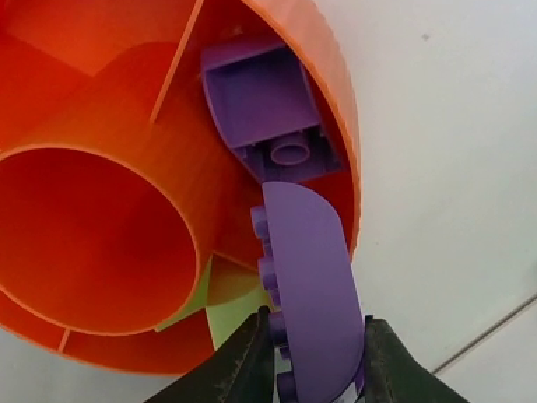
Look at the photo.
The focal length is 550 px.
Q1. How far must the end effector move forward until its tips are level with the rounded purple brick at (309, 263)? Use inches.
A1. 0.3 inches

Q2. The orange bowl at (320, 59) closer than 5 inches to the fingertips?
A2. yes

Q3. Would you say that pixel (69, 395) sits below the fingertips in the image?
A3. yes

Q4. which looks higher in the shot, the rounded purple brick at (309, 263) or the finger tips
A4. the rounded purple brick at (309, 263)

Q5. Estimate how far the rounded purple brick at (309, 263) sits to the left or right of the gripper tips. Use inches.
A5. left: 0.1 inches

